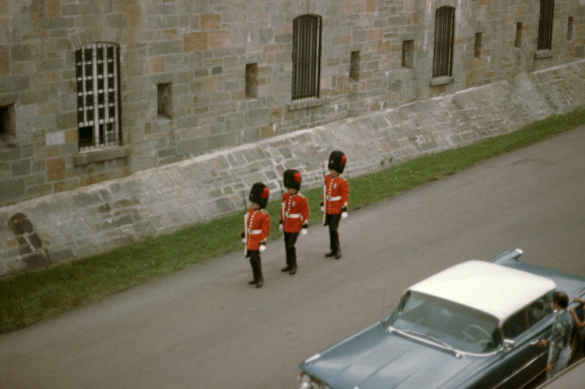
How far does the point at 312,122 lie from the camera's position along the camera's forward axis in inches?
657

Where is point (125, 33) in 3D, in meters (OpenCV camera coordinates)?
(-2.86, -2.76, 12.97)

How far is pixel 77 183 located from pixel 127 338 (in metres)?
4.30

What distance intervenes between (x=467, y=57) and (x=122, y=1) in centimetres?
1105

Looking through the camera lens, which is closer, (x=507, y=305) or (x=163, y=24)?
(x=507, y=305)

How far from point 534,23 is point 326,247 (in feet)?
45.5

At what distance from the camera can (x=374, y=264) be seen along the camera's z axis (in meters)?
11.5

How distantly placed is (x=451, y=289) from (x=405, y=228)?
5.17 m

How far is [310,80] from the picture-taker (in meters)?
16.7

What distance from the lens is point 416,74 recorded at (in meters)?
19.1

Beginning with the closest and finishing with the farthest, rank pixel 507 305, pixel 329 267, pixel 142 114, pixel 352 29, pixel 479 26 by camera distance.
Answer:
pixel 507 305 → pixel 329 267 → pixel 142 114 → pixel 352 29 → pixel 479 26

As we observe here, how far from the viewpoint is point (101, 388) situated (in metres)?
8.15

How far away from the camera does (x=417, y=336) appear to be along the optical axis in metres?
7.57

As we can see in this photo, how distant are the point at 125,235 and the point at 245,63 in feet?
14.8

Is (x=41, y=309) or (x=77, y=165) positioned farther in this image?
(x=77, y=165)

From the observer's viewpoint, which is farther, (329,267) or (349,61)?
(349,61)

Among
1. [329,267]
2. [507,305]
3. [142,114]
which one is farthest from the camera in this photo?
[142,114]

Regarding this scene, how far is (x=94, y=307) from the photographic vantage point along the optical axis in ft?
33.3

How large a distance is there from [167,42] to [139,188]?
8.87 feet

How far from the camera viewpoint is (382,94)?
60.0 ft

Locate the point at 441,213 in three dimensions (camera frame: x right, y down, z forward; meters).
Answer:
(2.72, 0.35, 13.75)

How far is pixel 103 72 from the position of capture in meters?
13.0

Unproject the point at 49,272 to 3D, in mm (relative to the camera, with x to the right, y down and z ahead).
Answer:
(-3578, 1155, 11109)
